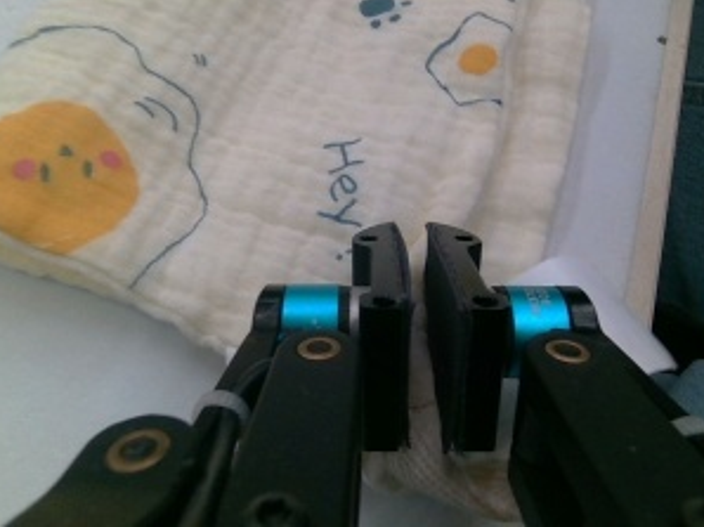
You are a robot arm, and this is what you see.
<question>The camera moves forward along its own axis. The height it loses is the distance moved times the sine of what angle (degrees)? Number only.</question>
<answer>62</answer>
